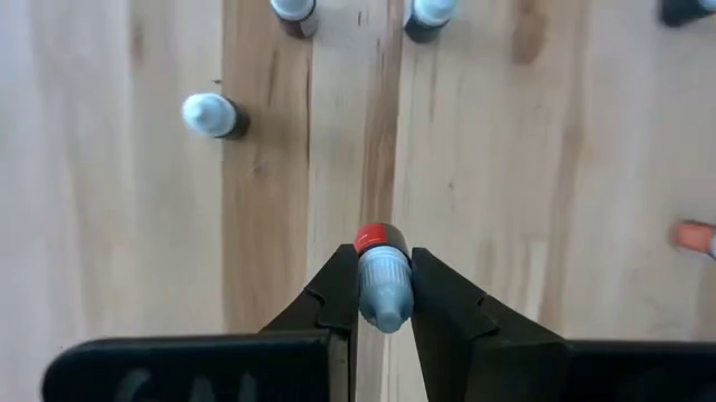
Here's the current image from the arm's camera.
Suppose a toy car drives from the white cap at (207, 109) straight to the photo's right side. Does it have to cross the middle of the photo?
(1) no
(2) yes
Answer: 2
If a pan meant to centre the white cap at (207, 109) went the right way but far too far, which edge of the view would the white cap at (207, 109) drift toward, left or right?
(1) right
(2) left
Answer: 1
